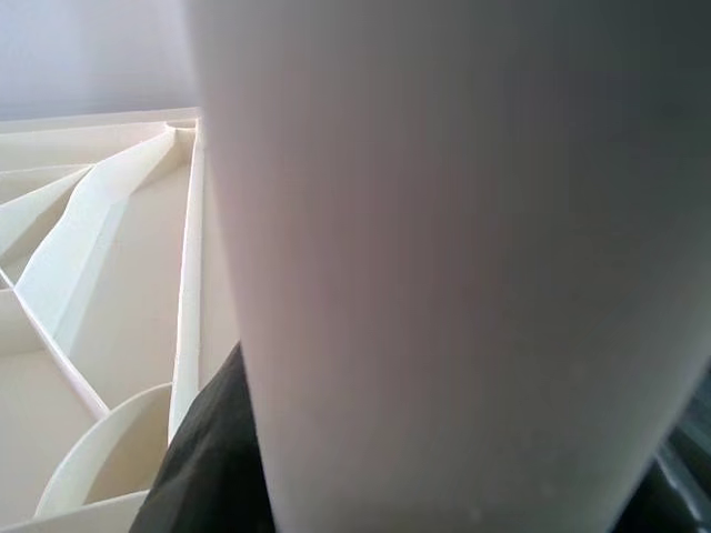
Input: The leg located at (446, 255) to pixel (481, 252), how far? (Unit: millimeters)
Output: Roughly 4 millimeters.
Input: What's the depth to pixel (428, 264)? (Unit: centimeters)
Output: Roughly 5.1 centimeters.
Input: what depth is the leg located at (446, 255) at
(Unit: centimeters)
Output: Roughly 5.0 centimeters.
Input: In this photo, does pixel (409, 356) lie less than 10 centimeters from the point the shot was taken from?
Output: Yes.
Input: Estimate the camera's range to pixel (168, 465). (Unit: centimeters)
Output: Roughly 6.3 centimeters.
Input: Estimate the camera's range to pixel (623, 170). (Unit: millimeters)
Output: Roughly 46 millimeters.
